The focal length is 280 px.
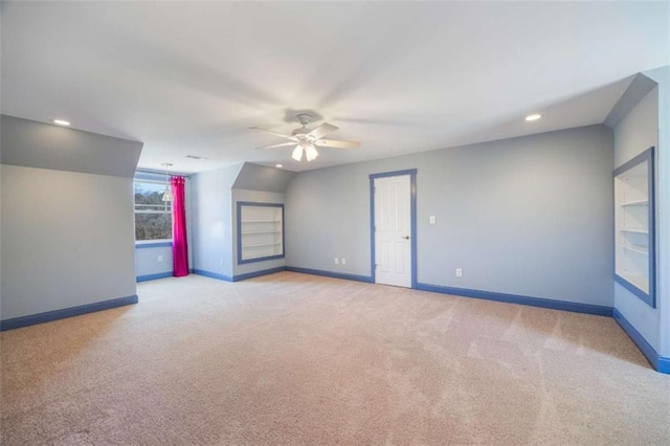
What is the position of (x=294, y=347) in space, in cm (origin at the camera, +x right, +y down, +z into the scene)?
(-42, 128, 289)

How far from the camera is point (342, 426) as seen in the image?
70.0 inches

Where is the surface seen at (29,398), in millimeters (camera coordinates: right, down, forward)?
(-2296, 1319, 2104)

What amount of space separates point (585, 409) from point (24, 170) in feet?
20.5

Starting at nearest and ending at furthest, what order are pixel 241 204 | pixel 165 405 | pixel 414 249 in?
1. pixel 165 405
2. pixel 414 249
3. pixel 241 204

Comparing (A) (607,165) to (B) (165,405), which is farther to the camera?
(A) (607,165)

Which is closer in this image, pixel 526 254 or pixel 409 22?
pixel 409 22

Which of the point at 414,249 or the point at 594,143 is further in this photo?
the point at 414,249

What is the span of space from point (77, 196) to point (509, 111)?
5.78 m

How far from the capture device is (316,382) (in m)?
2.26

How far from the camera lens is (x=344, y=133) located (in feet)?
12.6

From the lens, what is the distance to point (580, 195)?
371 cm

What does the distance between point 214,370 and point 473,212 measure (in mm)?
4161

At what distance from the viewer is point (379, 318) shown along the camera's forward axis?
12.0 ft

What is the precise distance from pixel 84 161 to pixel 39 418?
3333 millimetres

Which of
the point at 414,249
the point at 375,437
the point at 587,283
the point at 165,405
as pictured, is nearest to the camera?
the point at 375,437

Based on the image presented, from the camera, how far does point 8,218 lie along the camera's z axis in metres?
3.45

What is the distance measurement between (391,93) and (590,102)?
2.14 meters

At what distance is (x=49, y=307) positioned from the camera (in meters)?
3.74

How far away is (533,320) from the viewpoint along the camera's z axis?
3.49 meters

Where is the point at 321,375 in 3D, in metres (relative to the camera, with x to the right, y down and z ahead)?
(-0.11, 1.29, 2.36)

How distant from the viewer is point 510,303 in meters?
4.20

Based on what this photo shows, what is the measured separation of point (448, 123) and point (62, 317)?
5.75m
